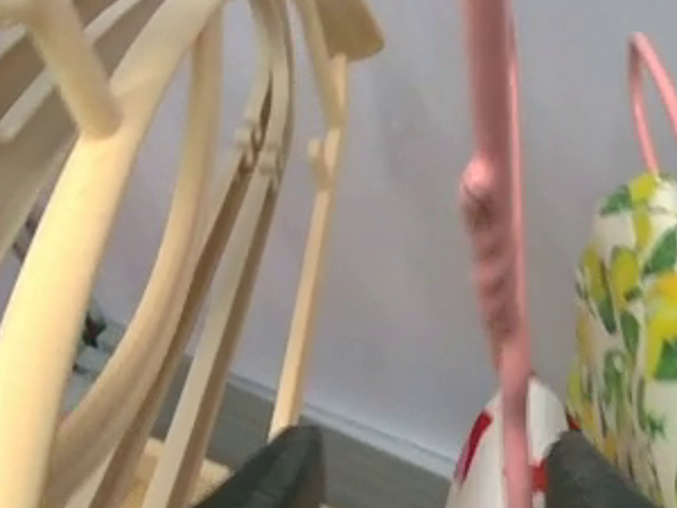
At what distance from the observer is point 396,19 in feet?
1.527

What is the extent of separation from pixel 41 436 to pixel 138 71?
0.213ft

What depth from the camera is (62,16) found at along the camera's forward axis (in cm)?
15.1

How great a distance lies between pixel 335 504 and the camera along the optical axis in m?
0.701

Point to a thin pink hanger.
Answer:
(488, 231)

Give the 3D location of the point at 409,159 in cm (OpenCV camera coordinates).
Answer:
(3.9, -5.0, 52.4)

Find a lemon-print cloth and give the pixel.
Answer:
[675,391]

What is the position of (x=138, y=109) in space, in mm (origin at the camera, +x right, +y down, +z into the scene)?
(-32, -23, 165)

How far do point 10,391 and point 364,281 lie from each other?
0.494m

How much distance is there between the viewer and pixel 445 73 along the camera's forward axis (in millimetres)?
468

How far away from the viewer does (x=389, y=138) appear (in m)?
0.523

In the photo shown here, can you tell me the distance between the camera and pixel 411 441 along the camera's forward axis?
721 millimetres

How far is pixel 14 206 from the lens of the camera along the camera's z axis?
0.215 metres

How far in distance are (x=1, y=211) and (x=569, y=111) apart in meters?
0.297

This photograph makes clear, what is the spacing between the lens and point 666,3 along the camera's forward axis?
1.250 feet
